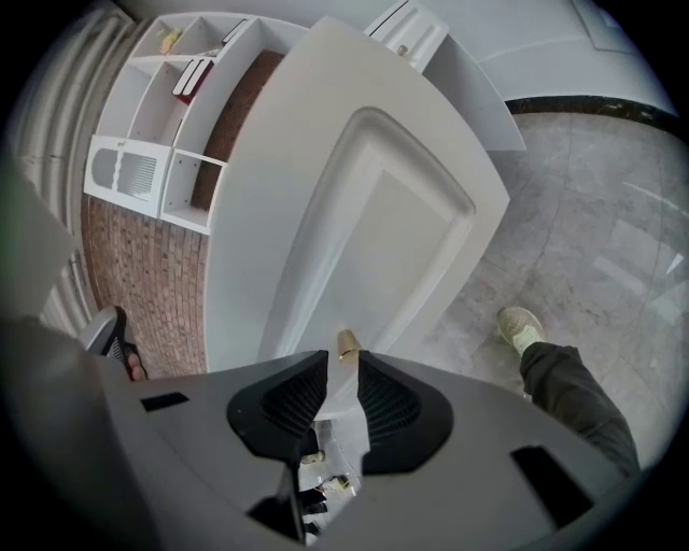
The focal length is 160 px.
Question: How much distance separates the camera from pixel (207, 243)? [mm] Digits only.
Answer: 832

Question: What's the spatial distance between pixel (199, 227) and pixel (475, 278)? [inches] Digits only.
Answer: 44.9

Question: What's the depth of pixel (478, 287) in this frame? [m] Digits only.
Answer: 0.530

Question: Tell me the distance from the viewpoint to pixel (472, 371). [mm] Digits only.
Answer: 461

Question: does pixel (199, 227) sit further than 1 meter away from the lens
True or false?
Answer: False

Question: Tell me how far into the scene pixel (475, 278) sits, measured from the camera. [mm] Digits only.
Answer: 549

